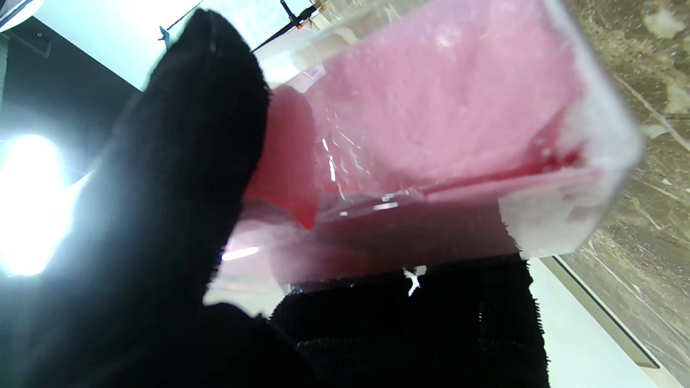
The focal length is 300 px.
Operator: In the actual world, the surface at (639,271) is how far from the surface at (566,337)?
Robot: About 21.9 cm
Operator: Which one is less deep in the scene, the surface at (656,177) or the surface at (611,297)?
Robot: The surface at (656,177)
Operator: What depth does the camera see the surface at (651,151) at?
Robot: About 15.9 cm
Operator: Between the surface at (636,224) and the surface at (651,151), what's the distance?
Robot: About 7.4 cm
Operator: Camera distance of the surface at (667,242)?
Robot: About 19.0 cm
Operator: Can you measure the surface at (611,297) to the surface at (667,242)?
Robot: About 16.4 cm
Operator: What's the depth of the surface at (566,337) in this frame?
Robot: About 40.3 cm
